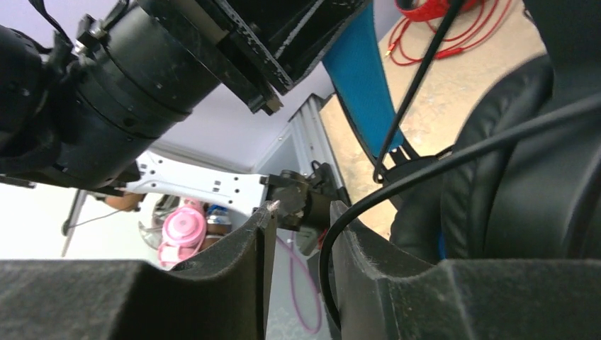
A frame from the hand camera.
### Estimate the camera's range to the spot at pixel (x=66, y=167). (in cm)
16 centimetres

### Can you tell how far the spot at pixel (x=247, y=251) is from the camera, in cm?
8 centimetres

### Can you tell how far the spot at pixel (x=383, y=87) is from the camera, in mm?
202 millimetres

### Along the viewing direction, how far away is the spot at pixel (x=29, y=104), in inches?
5 inches

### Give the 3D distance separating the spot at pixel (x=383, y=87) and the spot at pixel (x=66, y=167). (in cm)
19 centimetres

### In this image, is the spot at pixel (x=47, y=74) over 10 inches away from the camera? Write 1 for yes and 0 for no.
0

